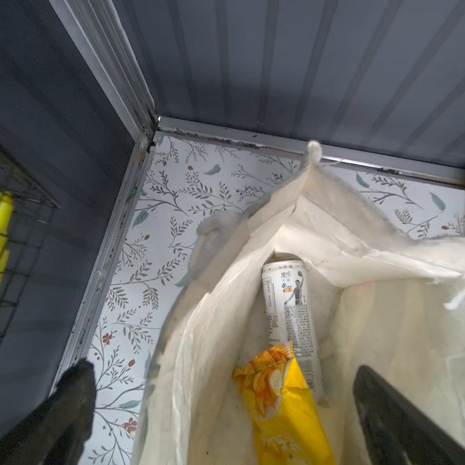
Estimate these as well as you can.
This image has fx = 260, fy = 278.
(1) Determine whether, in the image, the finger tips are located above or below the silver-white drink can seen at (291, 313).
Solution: below
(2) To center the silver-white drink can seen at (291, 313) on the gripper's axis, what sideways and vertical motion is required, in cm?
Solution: 8.1 centimetres to the right, 12.4 centimetres down
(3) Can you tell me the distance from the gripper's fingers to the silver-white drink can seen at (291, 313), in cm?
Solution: 22.3 centimetres
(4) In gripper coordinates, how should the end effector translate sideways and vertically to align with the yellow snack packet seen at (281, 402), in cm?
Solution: 5.5 centimetres to the right, 14.6 centimetres down
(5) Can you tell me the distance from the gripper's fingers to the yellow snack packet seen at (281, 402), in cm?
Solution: 17.8 centimetres
